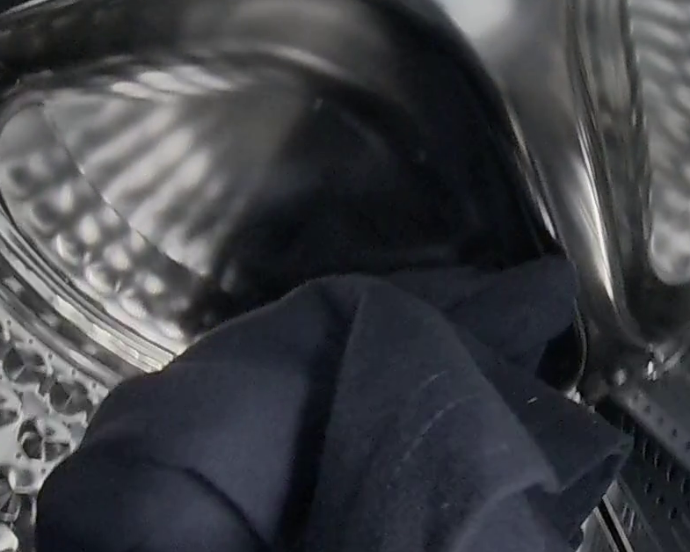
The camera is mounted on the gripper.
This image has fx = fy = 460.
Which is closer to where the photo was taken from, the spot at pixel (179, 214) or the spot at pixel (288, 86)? the spot at pixel (288, 86)
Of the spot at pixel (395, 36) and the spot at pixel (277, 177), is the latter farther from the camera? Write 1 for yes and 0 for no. 1
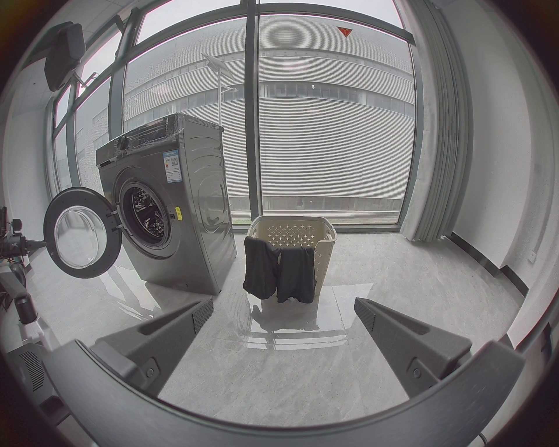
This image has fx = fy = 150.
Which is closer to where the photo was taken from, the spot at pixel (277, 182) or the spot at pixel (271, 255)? the spot at pixel (271, 255)
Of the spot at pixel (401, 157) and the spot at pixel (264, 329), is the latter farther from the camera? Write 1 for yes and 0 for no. 0
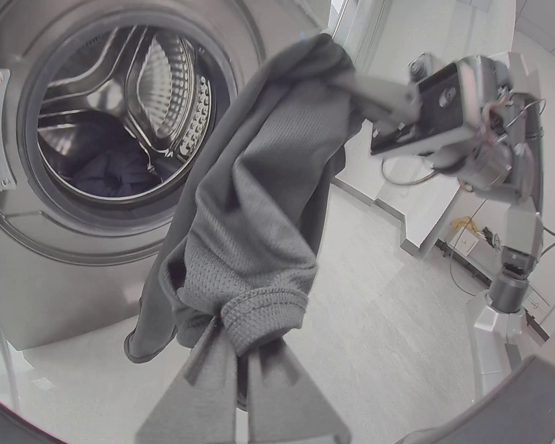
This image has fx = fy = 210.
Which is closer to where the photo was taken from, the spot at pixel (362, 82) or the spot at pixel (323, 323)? the spot at pixel (362, 82)
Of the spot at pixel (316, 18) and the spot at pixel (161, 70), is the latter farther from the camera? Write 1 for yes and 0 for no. 1
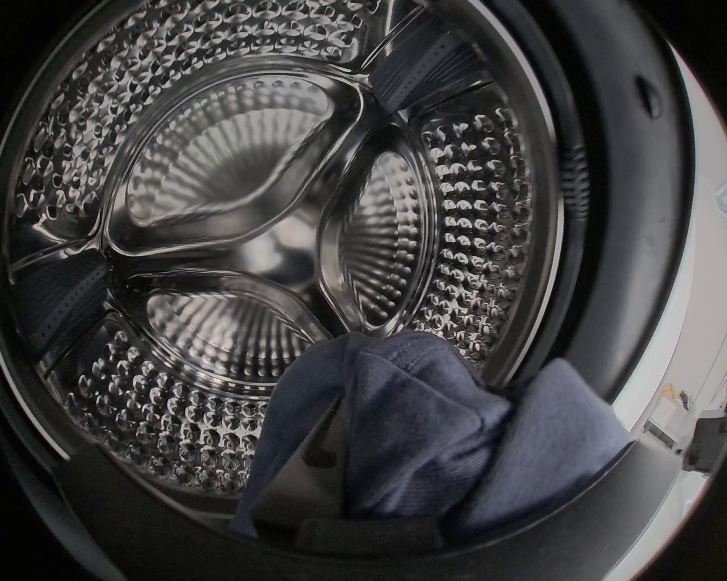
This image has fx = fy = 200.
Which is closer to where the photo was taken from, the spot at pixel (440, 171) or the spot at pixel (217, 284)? the spot at pixel (217, 284)
